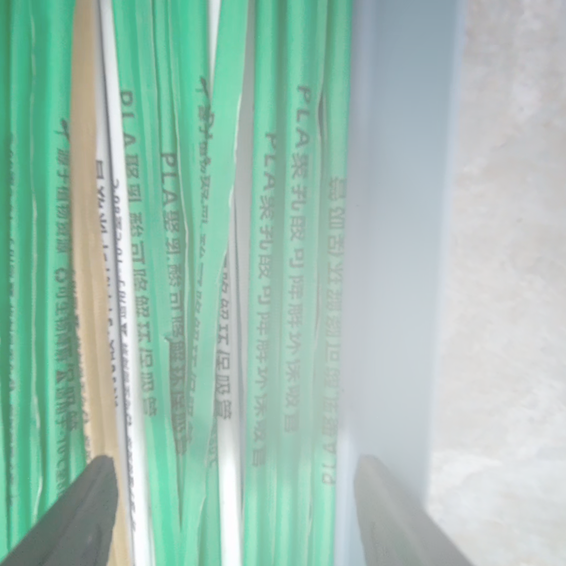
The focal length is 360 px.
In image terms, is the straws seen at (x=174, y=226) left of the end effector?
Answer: Yes
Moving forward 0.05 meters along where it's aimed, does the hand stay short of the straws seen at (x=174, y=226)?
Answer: No
